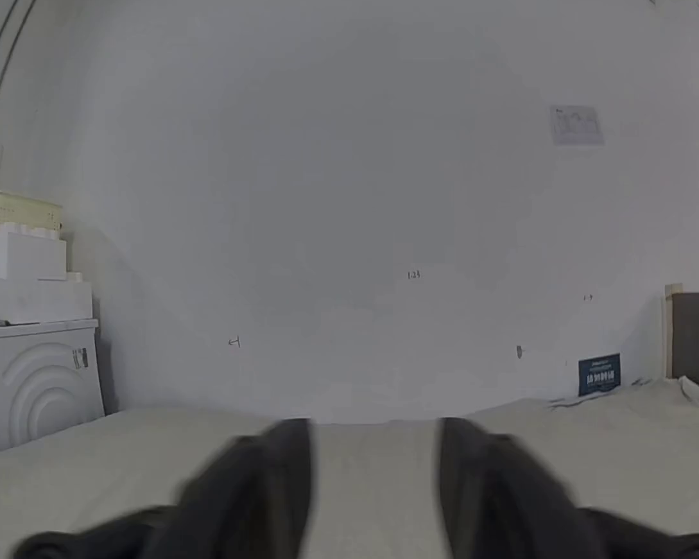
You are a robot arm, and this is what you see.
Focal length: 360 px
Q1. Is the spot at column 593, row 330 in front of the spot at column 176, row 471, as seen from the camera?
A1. nope

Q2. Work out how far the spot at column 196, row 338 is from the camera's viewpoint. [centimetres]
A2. roughly 128.6 centimetres

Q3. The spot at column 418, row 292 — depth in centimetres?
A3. roughly 117.3 centimetres

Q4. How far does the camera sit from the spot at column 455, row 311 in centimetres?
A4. roughly 115.4 centimetres

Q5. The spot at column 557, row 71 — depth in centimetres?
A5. roughly 111.2 centimetres

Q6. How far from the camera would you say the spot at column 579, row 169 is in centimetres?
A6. roughly 109.8 centimetres

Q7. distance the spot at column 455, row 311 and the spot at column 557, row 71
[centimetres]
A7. roughly 102.9 centimetres

